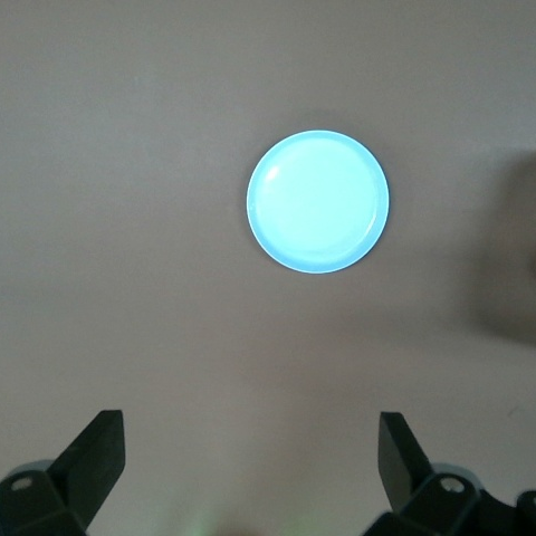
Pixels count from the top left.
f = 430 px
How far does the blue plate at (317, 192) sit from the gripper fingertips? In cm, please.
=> About 45.0 cm straight-line.
